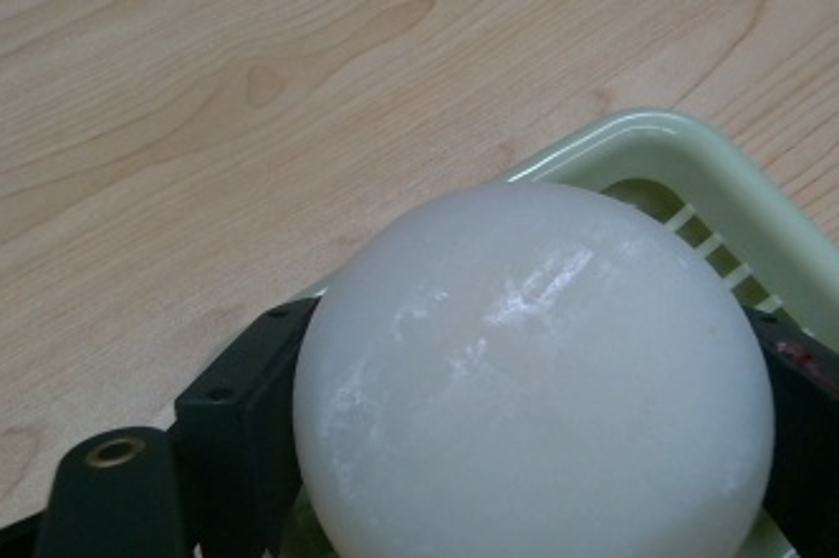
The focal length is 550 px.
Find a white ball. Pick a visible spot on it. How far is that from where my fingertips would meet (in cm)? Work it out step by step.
Where the fingertips would meet: pixel (506, 339), depth ≈ 11.4 cm
White ball: pixel (537, 400), depth ≈ 5.8 cm
Ahead = object depth - fingertip depth = 5.8 - 11.4 = -5.6 cm
Right of the fingertips ≈ -0.1 cm
Down from the fingertips ≈ 0.3 cm
Straight-line distance = √(ahead² + right² + down²) = √((-5.6)² + (-0.1)² + 0.3²) = 5.6 cm
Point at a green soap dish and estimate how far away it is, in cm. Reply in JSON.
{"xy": [648, 157], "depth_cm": 11.9}
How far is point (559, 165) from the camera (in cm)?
11.4
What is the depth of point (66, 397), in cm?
12.6
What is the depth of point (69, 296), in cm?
13.4
